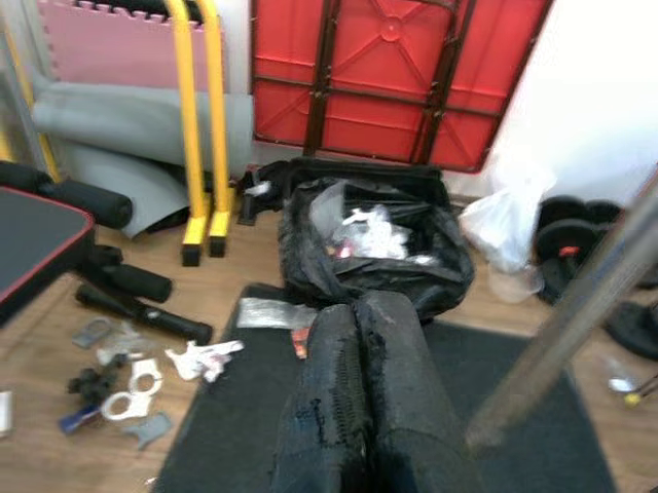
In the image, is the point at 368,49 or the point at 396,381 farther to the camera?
the point at 368,49

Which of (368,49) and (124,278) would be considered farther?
(368,49)

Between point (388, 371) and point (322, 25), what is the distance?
129.8cm

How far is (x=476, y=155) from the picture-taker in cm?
142.9

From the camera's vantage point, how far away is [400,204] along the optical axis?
116.3cm

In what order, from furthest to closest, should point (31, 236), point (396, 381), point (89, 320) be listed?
point (89, 320)
point (31, 236)
point (396, 381)

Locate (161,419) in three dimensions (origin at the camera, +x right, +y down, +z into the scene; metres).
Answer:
(-0.356, 0.365, 0.872)

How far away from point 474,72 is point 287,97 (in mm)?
580

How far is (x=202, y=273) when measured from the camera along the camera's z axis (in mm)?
1201

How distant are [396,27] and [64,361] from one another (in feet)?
3.993

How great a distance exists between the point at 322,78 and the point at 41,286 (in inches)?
38.48

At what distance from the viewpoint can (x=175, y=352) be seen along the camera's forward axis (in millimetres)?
991

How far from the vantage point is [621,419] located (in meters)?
1.027

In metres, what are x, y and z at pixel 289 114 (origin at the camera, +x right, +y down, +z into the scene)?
(-0.142, -0.427, 1.373)

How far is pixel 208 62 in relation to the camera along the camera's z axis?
3.495ft

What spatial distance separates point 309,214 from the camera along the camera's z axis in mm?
1034

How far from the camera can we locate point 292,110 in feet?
4.479
